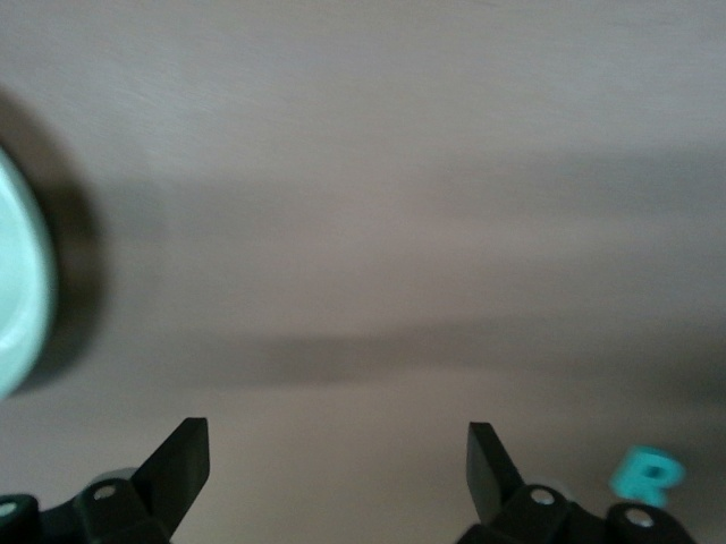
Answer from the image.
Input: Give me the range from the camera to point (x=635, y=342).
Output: Maybe 0.239 metres.
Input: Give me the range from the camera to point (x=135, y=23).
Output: Maybe 0.207 metres.
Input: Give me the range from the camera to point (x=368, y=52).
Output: Maybe 0.205 metres.
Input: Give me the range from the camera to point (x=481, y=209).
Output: Maybe 0.223 metres.
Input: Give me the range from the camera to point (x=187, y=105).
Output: Maybe 0.217 metres.
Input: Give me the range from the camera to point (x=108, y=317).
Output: Maybe 0.254 metres.
